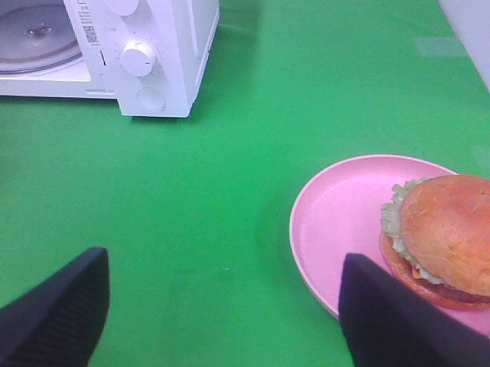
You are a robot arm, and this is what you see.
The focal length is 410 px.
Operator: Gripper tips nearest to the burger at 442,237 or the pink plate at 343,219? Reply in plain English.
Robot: My pick is the burger.
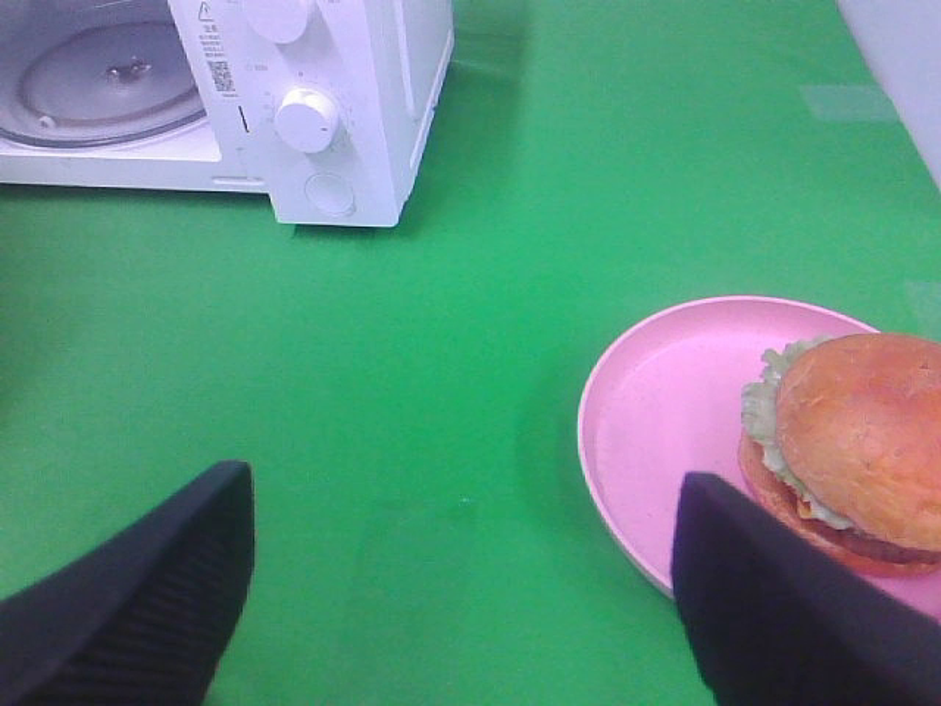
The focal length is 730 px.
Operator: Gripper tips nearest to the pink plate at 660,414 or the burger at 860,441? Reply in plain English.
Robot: My pick is the burger.
